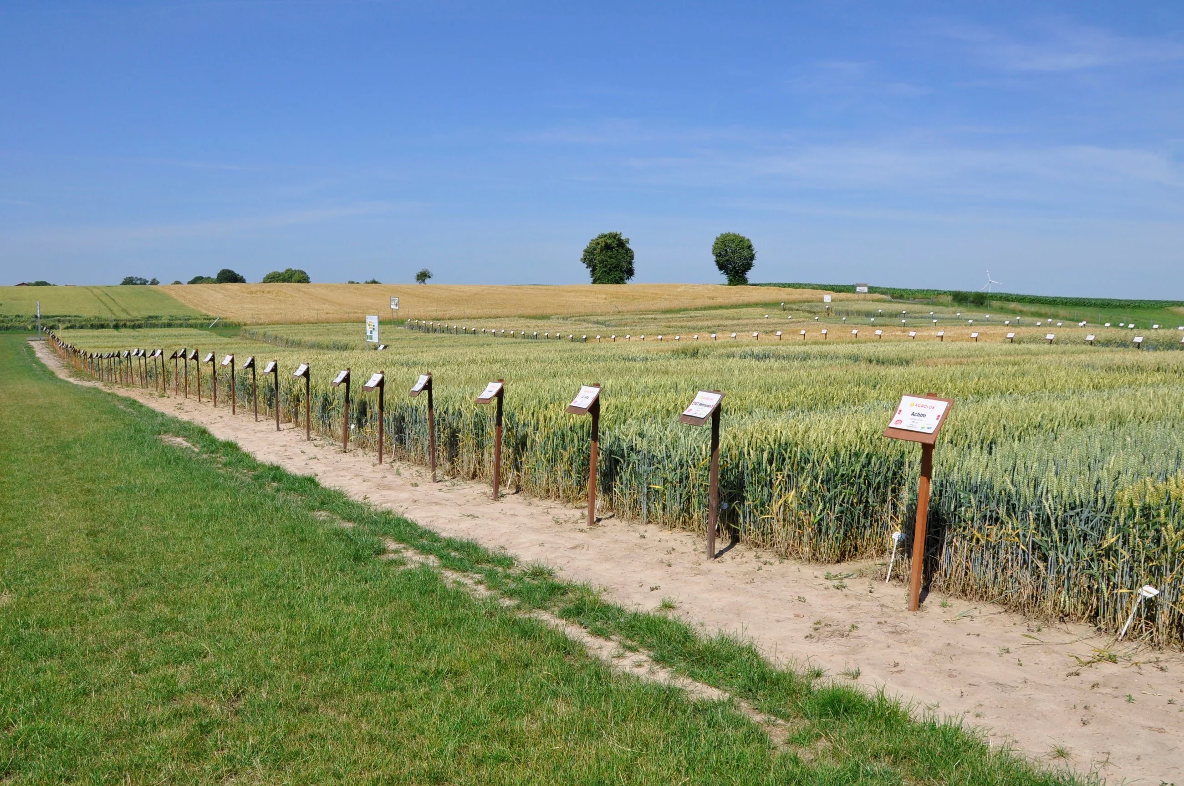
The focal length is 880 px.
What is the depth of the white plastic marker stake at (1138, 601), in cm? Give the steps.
Edges: (1158, 588), (1115, 640)
True size ≈ 43.9 cm
Size in the image = √((1158 - 1115)² + (640 - 588)²) = 67 px
Distance = focal length × true size / size in the image = 880 × 43.9 / 67 = 576.6 cm
